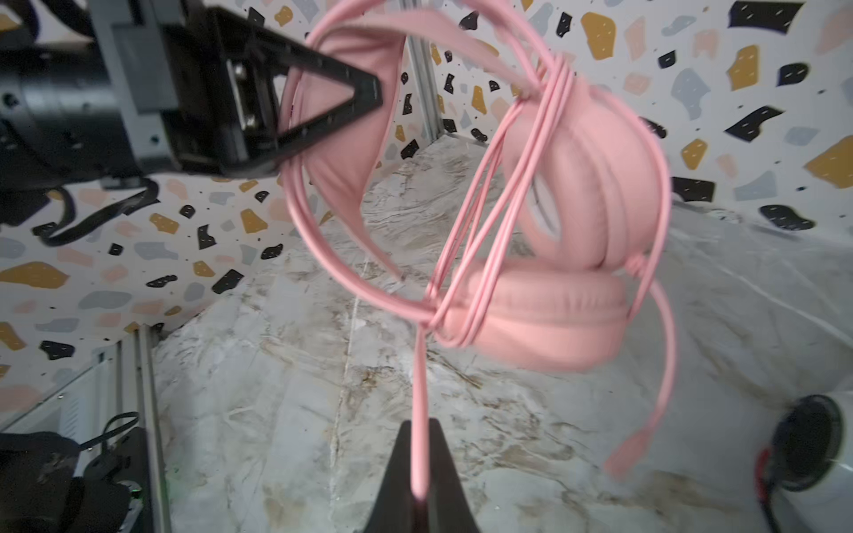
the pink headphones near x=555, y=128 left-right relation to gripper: Right.
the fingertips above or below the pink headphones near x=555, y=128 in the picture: Below.
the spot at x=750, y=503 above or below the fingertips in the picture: Below.
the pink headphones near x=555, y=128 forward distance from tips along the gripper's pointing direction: 9.3 cm.
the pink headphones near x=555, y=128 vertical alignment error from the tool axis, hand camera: Up 7.7 cm.
